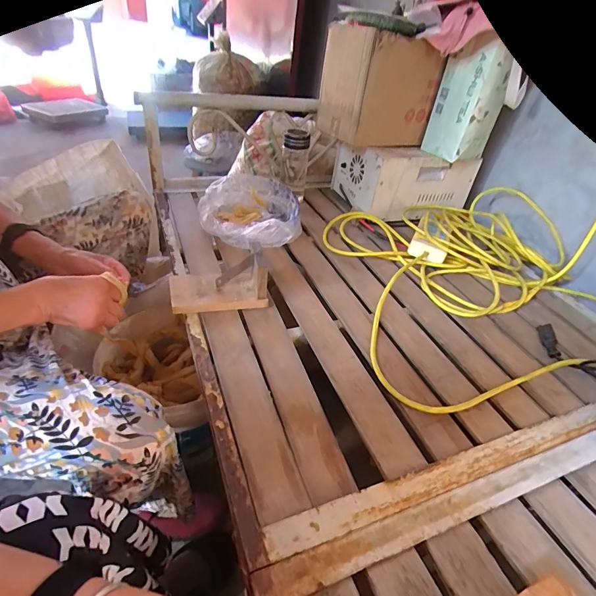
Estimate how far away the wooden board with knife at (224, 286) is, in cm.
62.6
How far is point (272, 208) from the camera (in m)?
0.841
